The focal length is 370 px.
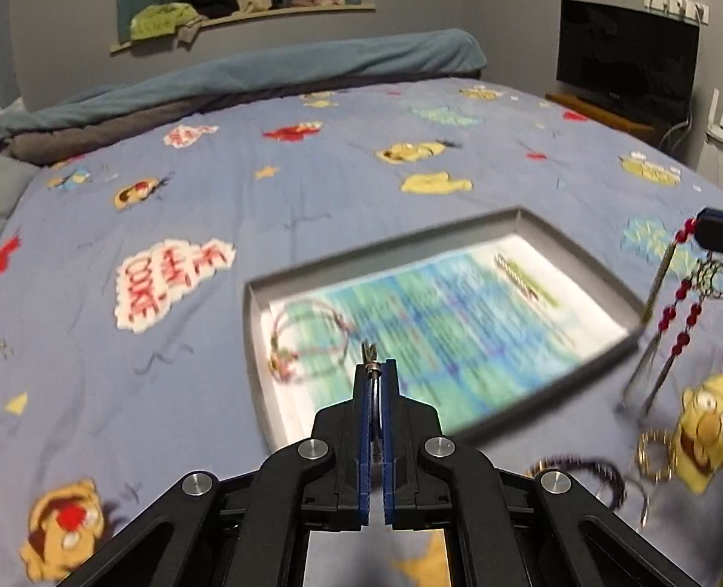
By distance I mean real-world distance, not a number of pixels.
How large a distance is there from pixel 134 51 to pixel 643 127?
8.337ft

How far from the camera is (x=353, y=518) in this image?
0.07 meters

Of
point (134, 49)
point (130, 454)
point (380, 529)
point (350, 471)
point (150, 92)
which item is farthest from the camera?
point (134, 49)

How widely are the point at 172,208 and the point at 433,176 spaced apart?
39.2 centimetres

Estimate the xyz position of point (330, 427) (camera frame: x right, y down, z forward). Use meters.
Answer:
(-0.008, 0.035, 0.092)

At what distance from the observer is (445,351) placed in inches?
11.05

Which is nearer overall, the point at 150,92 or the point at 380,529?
the point at 380,529

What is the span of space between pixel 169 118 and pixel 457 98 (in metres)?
0.82

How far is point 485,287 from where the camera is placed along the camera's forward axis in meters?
0.33

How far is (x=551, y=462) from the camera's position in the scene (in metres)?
0.20

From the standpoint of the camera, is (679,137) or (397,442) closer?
(397,442)

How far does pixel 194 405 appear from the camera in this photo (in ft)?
0.84

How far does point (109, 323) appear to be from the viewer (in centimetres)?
32.3

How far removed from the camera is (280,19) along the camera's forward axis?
5.669ft

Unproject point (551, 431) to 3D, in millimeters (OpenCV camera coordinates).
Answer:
(126, 94, 216)

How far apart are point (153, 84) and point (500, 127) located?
38.92 inches

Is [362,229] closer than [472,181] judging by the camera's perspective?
Yes

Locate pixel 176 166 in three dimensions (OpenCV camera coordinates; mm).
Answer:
(-367, -247, 640)

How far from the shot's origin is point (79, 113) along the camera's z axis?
0.79 metres

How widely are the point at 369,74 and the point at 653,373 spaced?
1.14 m

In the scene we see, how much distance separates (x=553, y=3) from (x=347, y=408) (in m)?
2.24

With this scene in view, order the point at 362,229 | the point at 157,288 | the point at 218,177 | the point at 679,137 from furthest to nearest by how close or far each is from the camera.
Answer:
the point at 679,137 > the point at 218,177 > the point at 362,229 > the point at 157,288

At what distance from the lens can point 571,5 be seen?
1108 millimetres
